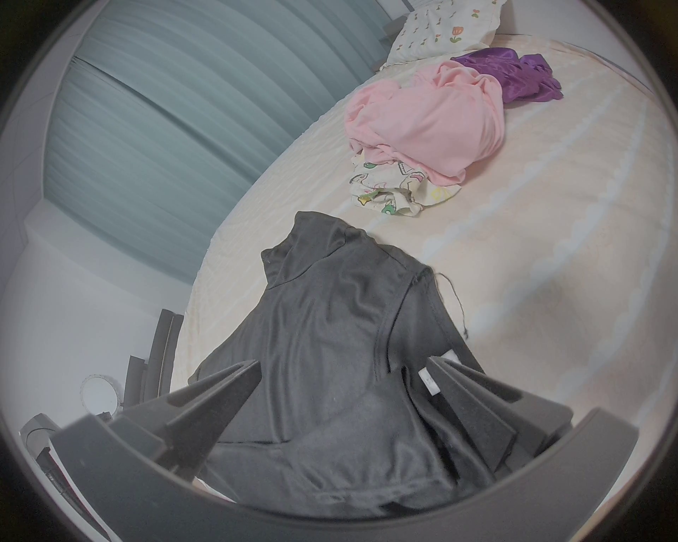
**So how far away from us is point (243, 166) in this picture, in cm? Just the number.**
121.5

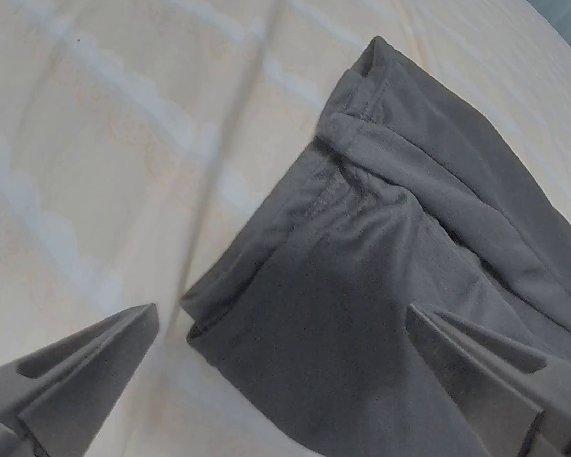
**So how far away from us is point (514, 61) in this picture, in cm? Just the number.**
27.7

